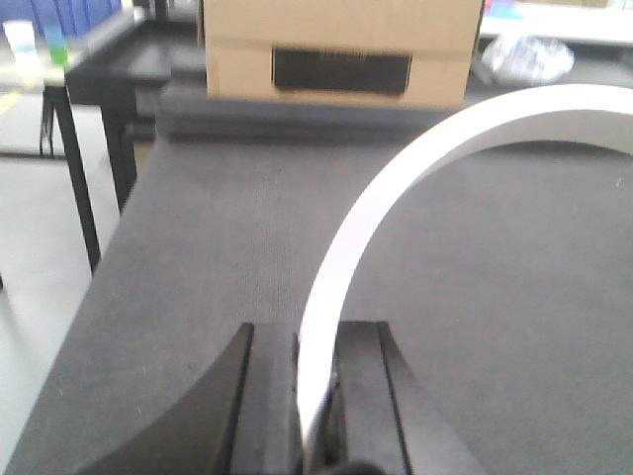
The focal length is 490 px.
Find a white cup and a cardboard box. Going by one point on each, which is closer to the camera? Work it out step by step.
White cup: at (18, 30), depth: about 129.2 cm
Cardboard box: at (399, 53), depth: about 86.9 cm
Depths: 86.9 < 129.2
Closer: cardboard box
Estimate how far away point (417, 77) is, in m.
0.89
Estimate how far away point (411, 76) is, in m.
0.89
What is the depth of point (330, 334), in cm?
10.1
